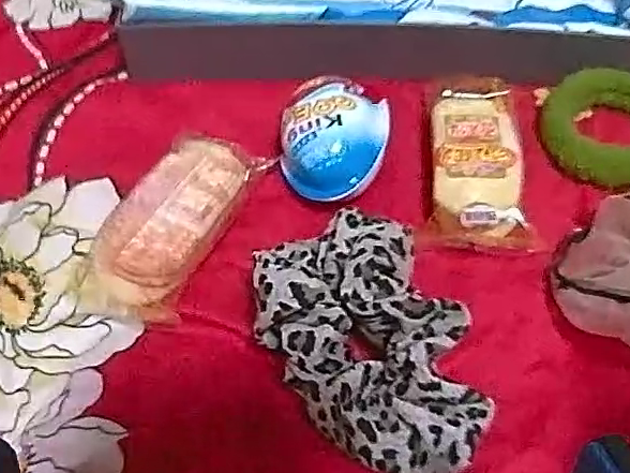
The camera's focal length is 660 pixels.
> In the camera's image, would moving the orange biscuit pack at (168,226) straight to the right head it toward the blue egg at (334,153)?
yes
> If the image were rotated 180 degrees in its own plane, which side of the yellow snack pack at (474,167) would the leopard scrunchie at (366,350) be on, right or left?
right
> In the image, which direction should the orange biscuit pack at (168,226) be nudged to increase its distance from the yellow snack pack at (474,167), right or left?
left
